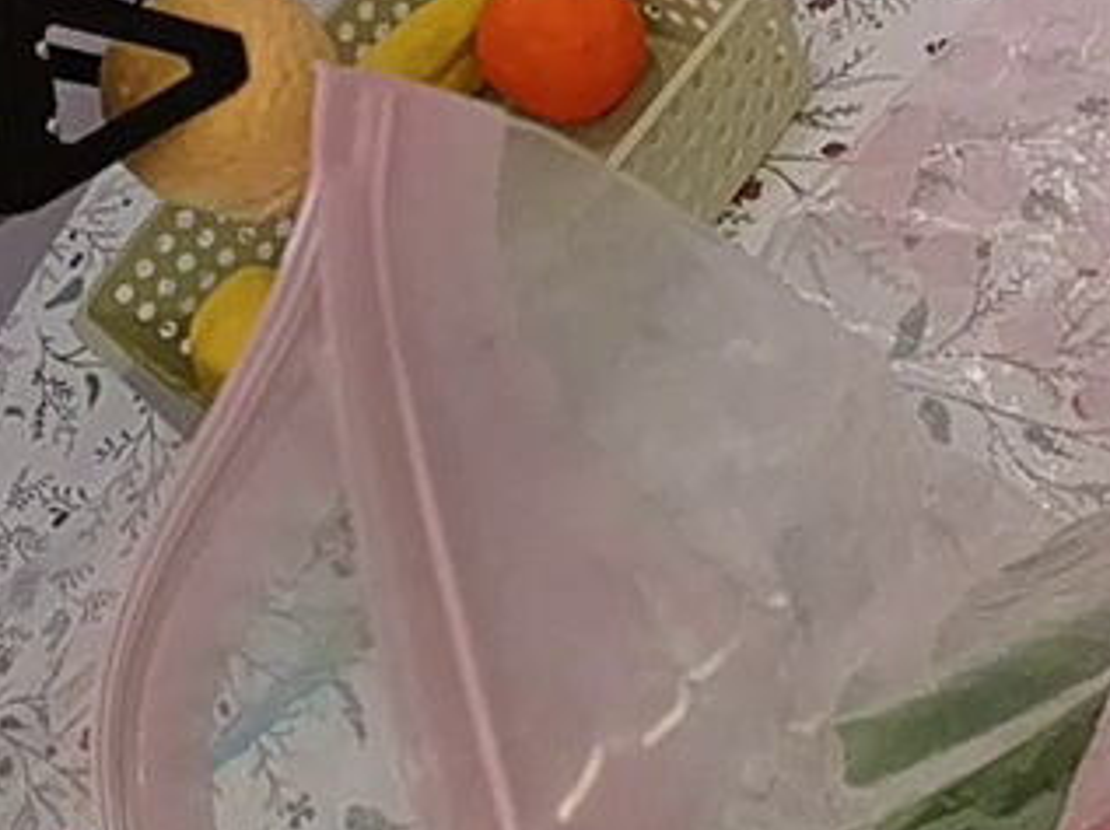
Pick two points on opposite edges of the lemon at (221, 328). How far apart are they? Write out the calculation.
Physical size ≈ 5.4 cm
Endpoints: (199, 378), (250, 266)
Size in the image = √((250 - 199)² + (378 - 266)²) = 123 px
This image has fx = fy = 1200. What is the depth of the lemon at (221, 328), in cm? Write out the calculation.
Depth = focal length · physical size / size in the image = 1200 · 5.4 / 123 = 52.7 cm
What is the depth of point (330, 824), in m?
0.436
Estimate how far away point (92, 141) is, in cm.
30.4
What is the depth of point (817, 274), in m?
0.452
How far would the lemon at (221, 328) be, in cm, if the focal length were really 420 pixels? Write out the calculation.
Depth = focal length · physical size / size in the image = 420 · 5.4 / 123 = 18.4 cm
